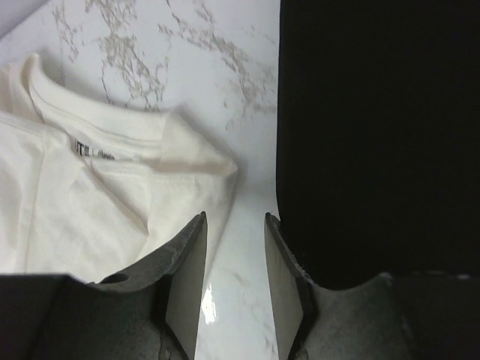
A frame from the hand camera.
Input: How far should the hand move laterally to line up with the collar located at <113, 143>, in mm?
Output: 92 mm to the left
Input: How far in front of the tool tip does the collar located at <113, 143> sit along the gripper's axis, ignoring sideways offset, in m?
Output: 0.084 m
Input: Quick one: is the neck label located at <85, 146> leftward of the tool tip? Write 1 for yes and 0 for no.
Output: 1
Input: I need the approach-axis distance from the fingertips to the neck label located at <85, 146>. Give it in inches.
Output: 3.5 in
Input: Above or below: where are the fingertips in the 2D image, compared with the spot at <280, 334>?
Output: above
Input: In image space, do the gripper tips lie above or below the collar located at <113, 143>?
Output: below
